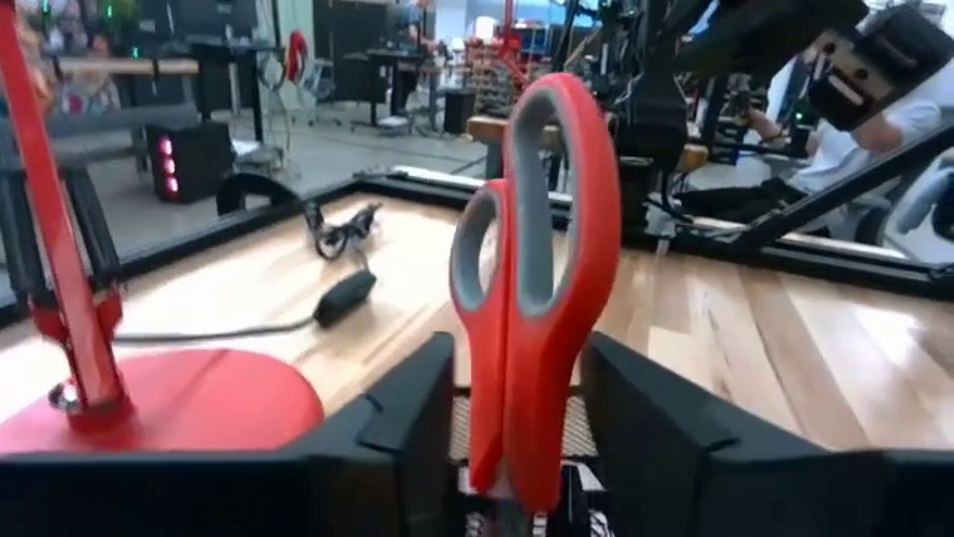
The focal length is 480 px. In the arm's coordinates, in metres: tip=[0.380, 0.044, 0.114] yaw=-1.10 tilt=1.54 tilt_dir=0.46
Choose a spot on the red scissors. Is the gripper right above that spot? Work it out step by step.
Red scissors: at (528, 319)
Going straight down, the gripper lands at: (524, 357)
Gap right in the image ≈ -0.001 m
Gap up in the image ≈ -0.007 m (as if seen from straight overhead; perspective puts the point's pixel above the landing spot)
Image right, in the arm's axes = (cos(yaw), sin(yaw)) = (cos(-1.10), sin(-1.10)) = (0.454, -0.891)
Image up, in the arm's axes = (-sin(yaw), cos(yaw)) = (0.891, 0.454)
Move = gap right * image right + gap up * image up = -0.001 * (0.454, -0.891) + (-0.007) * (0.891, 0.454) = (-0.007, -0.002) m
Goal = tip + move = (0.380, 0.044) + (-0.007, -0.002) = (0.373, 0.042) m
Distance to move = sqrt((-0.007)^2 + (-0.002)^2) = 0.007 m
Lined up (within 0.02 m)? 0.007 < 0.02, so yes
